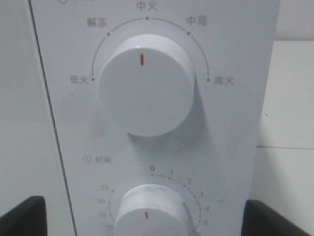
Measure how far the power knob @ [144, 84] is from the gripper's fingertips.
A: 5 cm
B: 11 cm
A: 5 cm
